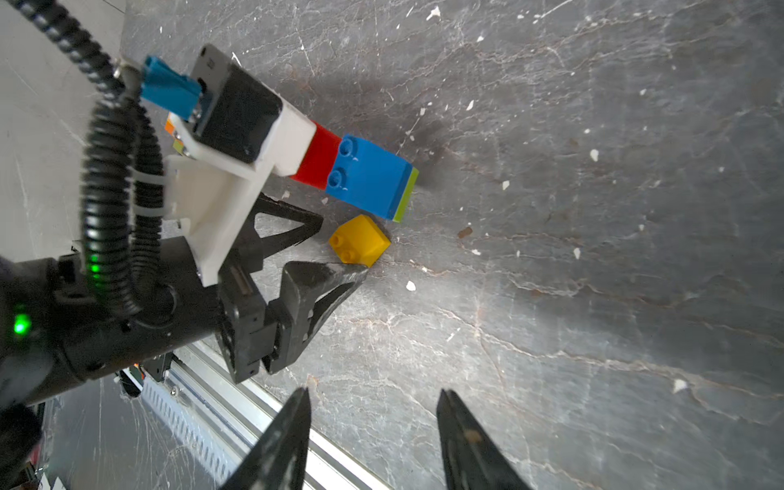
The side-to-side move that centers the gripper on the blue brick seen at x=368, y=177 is 0.6 cm left.
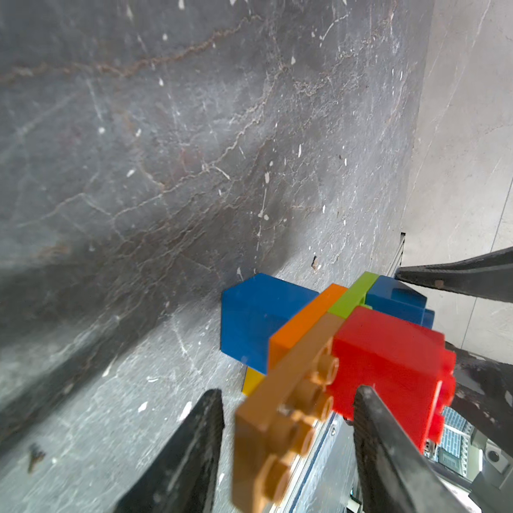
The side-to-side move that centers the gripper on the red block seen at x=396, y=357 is 3.7 cm right.
